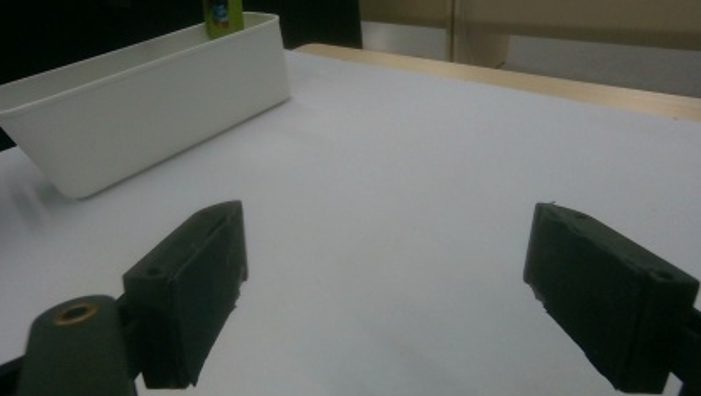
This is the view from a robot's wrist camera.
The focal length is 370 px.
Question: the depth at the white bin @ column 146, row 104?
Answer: 0.34m

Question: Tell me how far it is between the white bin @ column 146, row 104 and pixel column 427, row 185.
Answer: 0.27m

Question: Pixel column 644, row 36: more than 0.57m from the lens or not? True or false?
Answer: true

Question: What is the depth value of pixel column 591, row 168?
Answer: 0.28m

